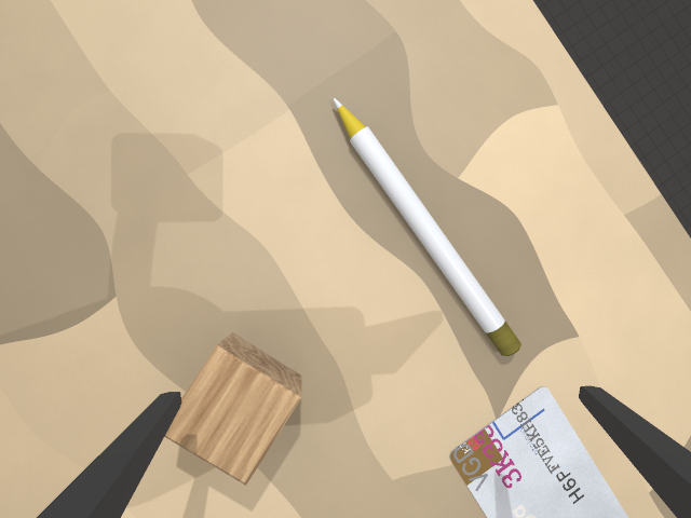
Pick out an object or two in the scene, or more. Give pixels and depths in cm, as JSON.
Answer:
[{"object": "card", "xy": [533, 466], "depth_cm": 18.2}, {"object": "cube", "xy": [235, 407], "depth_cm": 13.8}, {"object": "pen", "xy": [429, 233], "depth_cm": 17.2}]

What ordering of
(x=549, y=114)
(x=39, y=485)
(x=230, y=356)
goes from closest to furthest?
(x=230, y=356) → (x=39, y=485) → (x=549, y=114)

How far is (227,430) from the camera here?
0.137m

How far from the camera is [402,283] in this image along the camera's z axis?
0.180m

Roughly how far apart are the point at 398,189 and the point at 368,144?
2.3cm

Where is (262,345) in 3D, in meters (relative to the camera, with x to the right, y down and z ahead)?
(-0.035, 0.036, 0.173)

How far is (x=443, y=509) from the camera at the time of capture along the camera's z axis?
0.178 meters

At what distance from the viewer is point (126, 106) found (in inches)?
6.71

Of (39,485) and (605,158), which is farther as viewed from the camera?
(605,158)

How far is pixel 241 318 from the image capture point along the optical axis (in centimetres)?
17.2

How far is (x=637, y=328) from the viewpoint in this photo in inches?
7.53

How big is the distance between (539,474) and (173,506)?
156mm

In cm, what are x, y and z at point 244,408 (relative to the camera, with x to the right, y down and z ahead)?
(-3.4, 5.0, 13.8)

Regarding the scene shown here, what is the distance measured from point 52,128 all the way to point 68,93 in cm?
1.6

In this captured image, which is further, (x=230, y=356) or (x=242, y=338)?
(x=242, y=338)

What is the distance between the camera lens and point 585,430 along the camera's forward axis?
0.612ft

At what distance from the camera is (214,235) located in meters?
0.172
